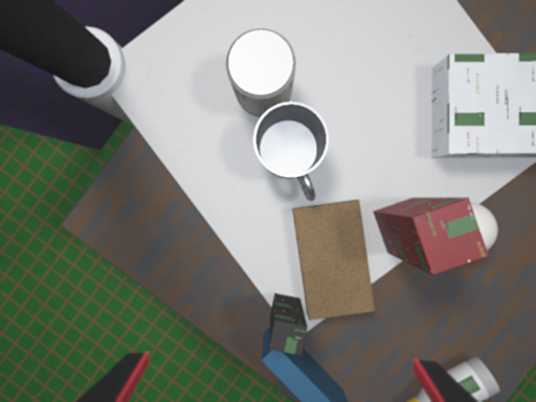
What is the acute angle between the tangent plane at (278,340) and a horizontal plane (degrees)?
0
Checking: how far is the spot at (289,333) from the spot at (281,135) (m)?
0.249
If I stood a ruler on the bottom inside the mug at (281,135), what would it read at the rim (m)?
0.091
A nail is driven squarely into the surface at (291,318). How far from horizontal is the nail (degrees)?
1
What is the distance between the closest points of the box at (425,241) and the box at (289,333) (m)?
0.128
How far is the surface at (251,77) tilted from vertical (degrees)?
90
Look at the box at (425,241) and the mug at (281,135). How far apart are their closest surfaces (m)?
0.082
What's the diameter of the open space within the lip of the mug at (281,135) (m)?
0.077
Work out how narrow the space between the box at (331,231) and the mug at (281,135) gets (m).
0.012
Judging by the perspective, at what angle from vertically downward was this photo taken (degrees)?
1
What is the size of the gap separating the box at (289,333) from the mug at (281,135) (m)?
0.127
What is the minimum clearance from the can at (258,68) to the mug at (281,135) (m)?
0.007
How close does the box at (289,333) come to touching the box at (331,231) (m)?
0.006
